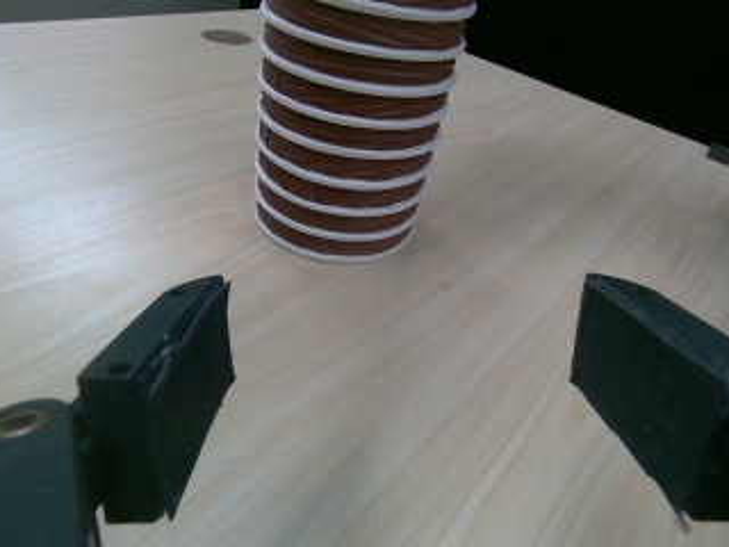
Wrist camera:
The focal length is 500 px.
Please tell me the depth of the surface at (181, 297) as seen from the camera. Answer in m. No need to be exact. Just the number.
0.09
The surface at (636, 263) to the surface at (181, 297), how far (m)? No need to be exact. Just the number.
0.28
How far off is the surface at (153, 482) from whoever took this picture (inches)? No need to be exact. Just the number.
3
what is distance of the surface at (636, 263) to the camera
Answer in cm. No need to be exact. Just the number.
29
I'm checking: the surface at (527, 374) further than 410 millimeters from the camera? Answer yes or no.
No.
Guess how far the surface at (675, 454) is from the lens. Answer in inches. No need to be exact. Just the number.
3
